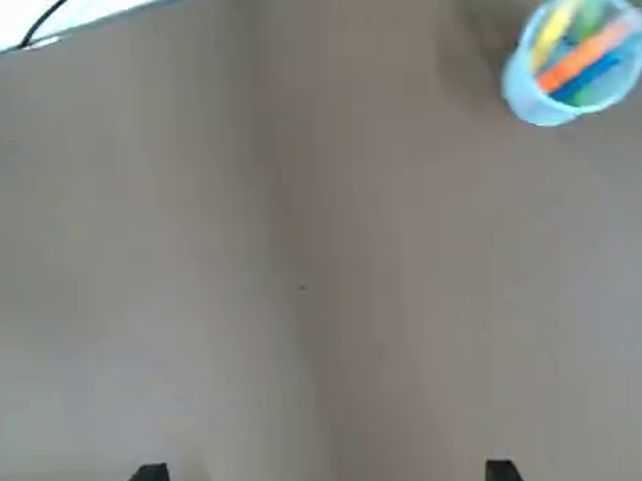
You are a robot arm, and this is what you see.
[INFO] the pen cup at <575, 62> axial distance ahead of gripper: 28.6 cm
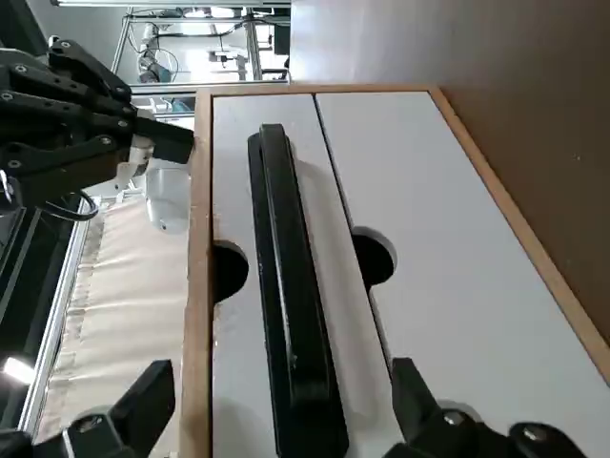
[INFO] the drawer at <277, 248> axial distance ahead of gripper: 1.7 cm
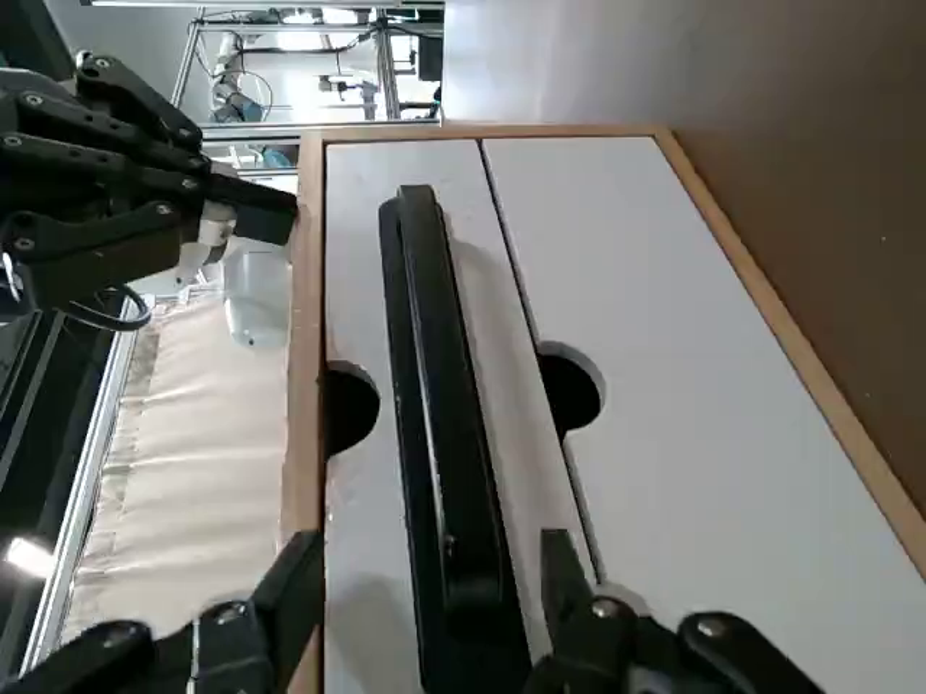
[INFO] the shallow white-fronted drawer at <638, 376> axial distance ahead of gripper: 6.2 cm
